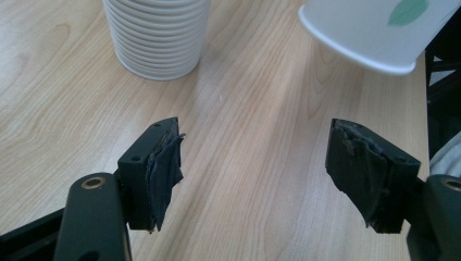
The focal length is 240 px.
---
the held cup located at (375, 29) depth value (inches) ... 4
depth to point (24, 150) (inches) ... 6
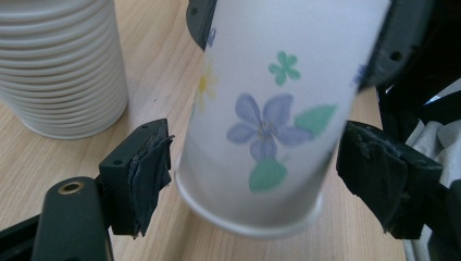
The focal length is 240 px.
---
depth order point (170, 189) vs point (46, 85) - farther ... point (170, 189)
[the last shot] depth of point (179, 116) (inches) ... 7
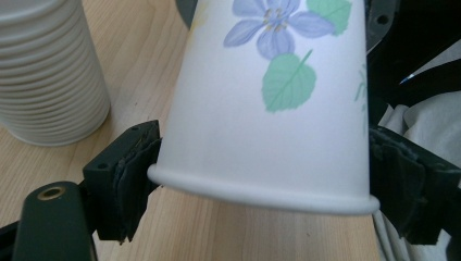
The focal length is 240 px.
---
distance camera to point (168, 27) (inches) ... 10
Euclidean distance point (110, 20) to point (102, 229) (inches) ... 10
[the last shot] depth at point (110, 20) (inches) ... 10
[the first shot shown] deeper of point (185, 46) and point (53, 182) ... point (185, 46)
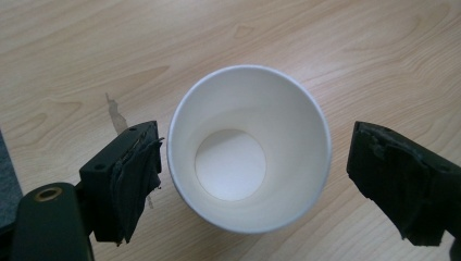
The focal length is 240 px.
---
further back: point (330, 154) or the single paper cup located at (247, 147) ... single paper cup located at (247, 147)
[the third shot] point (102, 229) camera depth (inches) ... 3
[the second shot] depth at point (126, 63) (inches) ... 8
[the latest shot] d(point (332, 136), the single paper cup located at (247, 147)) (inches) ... 3
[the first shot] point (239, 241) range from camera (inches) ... 6
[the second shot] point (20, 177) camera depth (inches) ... 6
